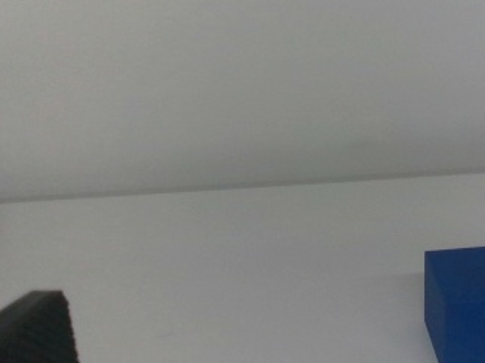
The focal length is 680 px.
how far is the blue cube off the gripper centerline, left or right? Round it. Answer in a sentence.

The left/right displacement of the blue cube relative to the tool tip is 0.08 m right.

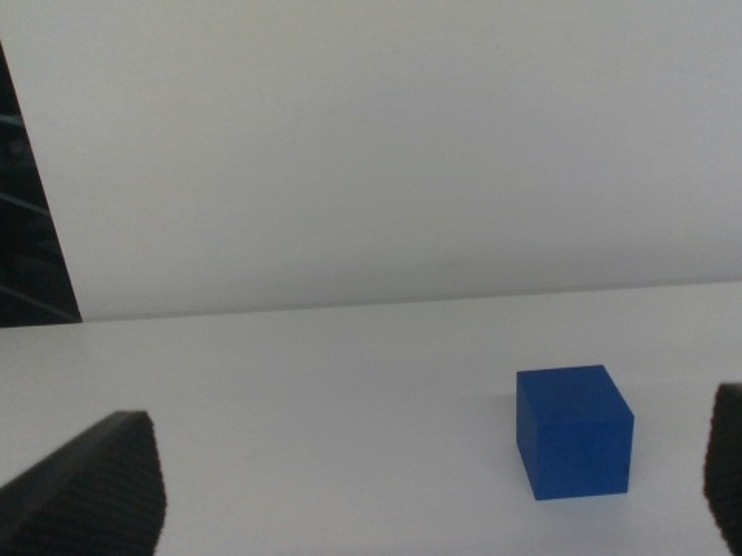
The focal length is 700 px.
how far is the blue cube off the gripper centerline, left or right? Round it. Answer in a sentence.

The left/right displacement of the blue cube relative to the tool tip is 0.08 m right.

